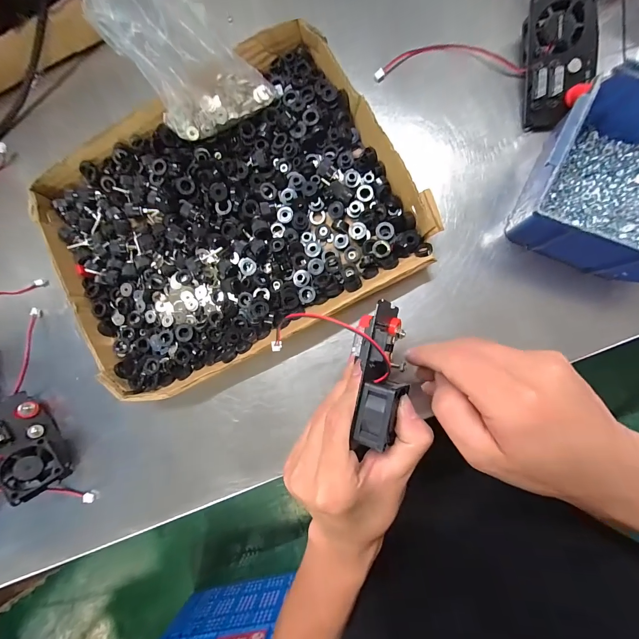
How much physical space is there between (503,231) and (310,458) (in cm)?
25.2

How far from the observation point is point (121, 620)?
1.109 meters

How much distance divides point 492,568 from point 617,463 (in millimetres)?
183

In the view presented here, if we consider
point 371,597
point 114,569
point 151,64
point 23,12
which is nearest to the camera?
point 151,64

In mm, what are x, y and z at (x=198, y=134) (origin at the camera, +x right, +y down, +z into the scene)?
(-113, -172, 299)

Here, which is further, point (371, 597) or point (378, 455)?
point (371, 597)

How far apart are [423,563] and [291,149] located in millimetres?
407

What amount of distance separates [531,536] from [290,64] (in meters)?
0.482

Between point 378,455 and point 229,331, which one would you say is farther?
point 229,331

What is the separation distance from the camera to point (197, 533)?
3.622ft

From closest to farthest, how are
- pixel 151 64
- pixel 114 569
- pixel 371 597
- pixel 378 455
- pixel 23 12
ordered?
pixel 378 455 < pixel 151 64 < pixel 371 597 < pixel 23 12 < pixel 114 569

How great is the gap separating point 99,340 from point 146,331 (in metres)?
0.043

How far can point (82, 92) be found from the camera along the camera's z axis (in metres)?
0.359

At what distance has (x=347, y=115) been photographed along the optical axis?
0.289m

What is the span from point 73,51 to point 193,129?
17.5 cm

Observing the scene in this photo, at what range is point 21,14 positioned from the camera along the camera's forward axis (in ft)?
1.089

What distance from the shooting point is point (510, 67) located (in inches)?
11.43

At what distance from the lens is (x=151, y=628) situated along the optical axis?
1.060 meters

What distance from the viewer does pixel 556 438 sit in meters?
0.168

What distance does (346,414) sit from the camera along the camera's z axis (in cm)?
20.1

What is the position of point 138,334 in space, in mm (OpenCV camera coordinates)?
(-175, 14, 310)

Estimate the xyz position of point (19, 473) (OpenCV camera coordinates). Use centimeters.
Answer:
(-27.1, 13.9, 29.0)

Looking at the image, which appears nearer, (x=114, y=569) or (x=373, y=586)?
(x=373, y=586)
